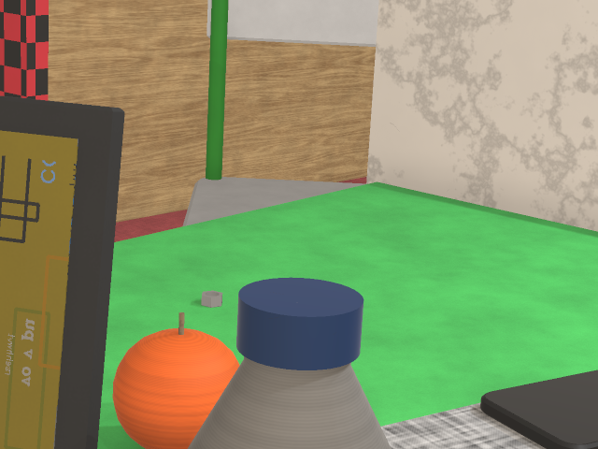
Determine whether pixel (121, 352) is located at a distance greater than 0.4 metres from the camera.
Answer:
yes
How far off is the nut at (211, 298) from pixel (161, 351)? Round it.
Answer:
0.23 metres
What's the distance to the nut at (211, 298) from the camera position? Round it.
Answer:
0.79 metres
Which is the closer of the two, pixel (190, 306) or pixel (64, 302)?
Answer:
pixel (64, 302)
